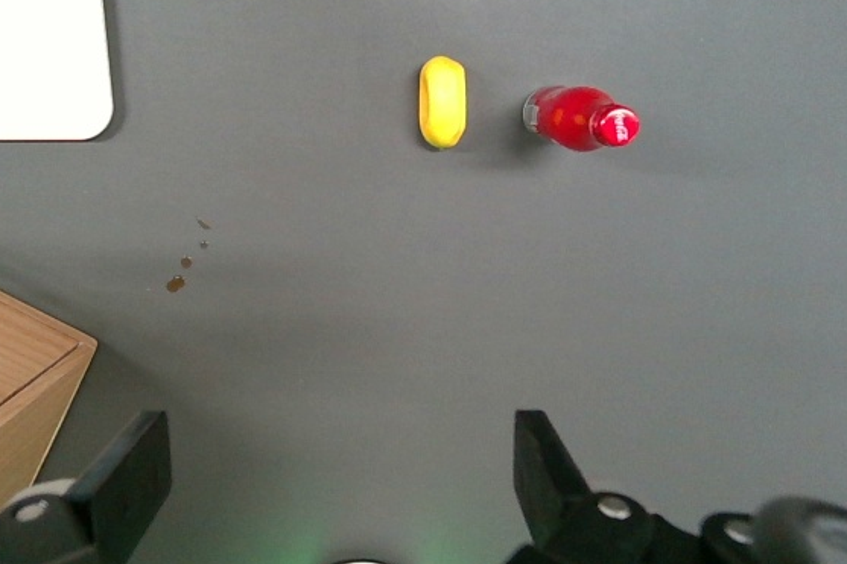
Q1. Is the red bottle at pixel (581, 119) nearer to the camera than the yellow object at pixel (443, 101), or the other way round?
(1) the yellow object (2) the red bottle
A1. 2

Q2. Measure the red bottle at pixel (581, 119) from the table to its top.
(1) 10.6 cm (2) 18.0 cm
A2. 2

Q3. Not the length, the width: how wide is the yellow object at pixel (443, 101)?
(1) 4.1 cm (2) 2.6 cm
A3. 1

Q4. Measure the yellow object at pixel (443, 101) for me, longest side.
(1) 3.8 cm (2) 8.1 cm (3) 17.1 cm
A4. 2

